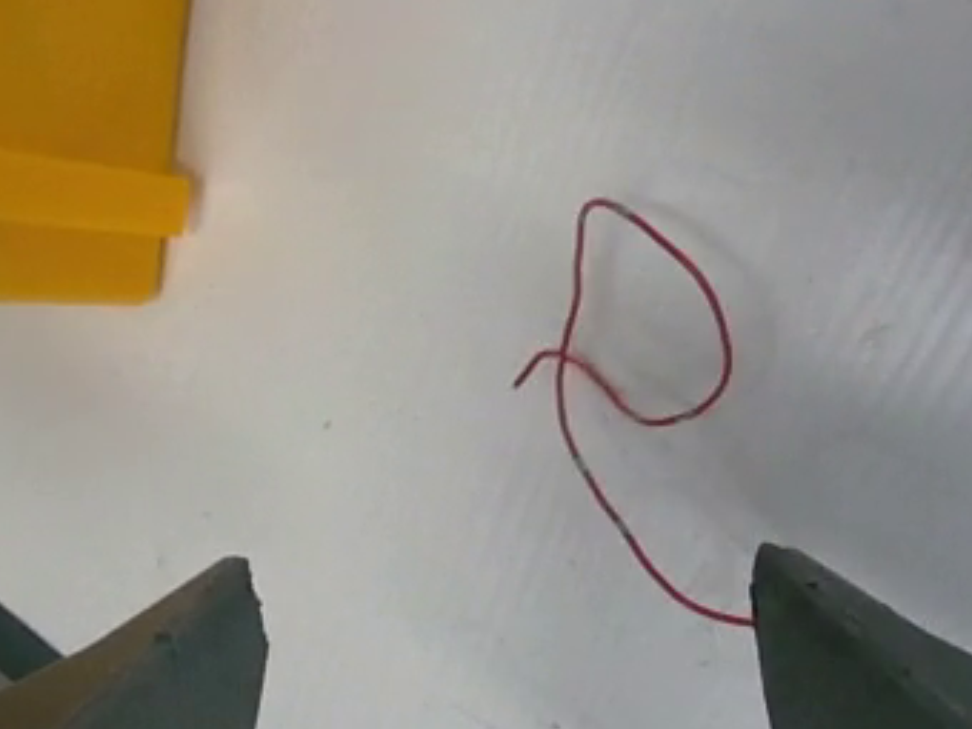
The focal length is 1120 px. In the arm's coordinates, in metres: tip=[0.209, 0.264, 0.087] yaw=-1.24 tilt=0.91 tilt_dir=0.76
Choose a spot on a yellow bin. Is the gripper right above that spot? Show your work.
Yellow bin: at (10, 172)
Where the gripper would land: (702, 508)
Error right in the image: about -0.125 m
Error up in the image: about 0.067 m
Image right, in the arm's axes = (cos(yaw), sin(yaw)) = (cos(-1.24), sin(-1.24)) = (0.325, -0.946)
Image up, in the arm's axes = (-sin(yaw), cos(yaw)) = (0.946, 0.325)
Move = error right * image right + error up * image up = -0.125 * (0.325, -0.946) + 0.067 * (0.946, 0.325) = (0.023, 0.140) m
Target = tip + move = (0.209, 0.264) + (0.023, 0.140) = (0.232, 0.404) m
Length of the move = sqrt(0.023^2 + 0.140^2) = 0.142 m
Lined up (within 0.02 m)? 0.142 >= 0.02, so no
